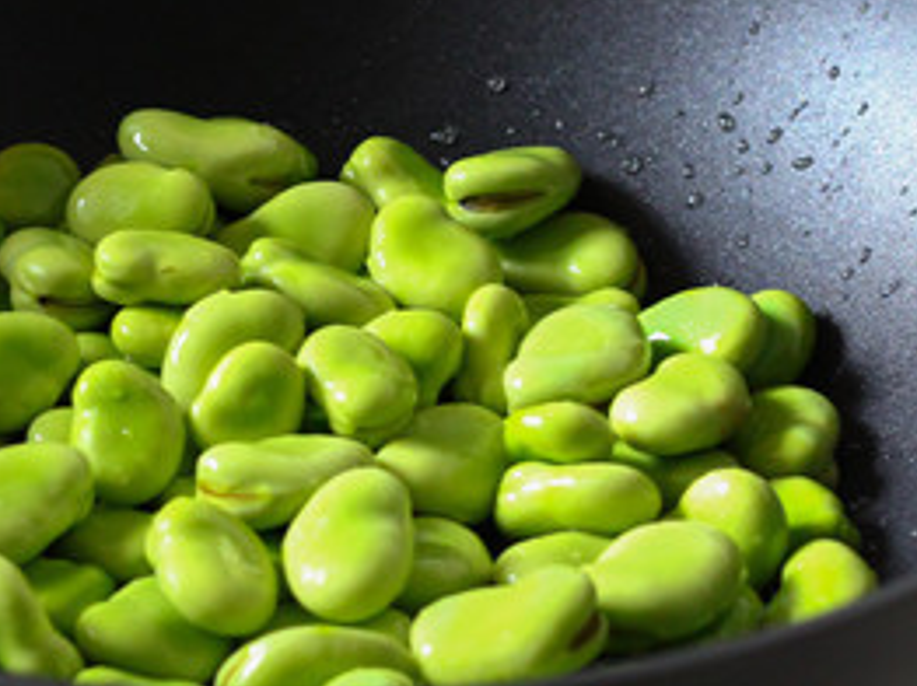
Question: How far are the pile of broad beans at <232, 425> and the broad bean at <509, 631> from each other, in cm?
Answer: Somewhere around 9.2 cm.

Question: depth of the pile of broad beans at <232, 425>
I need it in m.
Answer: Approximately 0.643 m.

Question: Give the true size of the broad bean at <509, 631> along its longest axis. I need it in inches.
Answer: 1.1 in end to end.

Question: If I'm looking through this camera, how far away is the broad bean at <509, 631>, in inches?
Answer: Estimated at 22.2 in.

